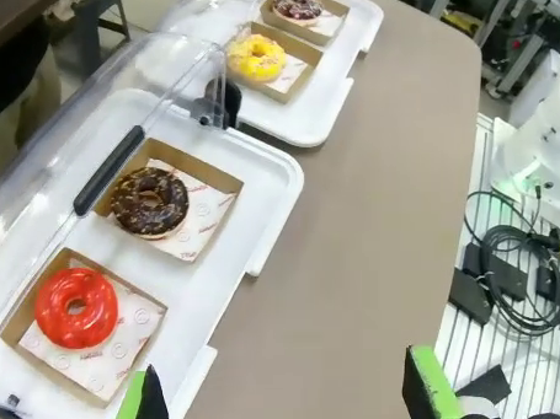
> Which of these is closer to the viewer: the spot at pixel 494,258 or the spot at pixel 286,107?
spot at pixel 286,107
> Find the depth of the spot at pixel 251,242. (Unit: mm) Digits only.
539
> How far into the scene is the spot at pixel 202,229, counting from the camera? (Unit: mm) Digits only.
537
> What's the z-distance of the spot at pixel 19,388 from the camera? (Unit: mm) Digits only.
387
> I'm wondering how far the spot at pixel 494,258 is from the spot at pixel 19,388. (Unit: mm) Digits only.
795
> depth of the spot at pixel 249,30
(Unit: mm) Digits only.
726
> please estimate depth for the spot at pixel 1,343
(Unit: mm) Digits only.
409
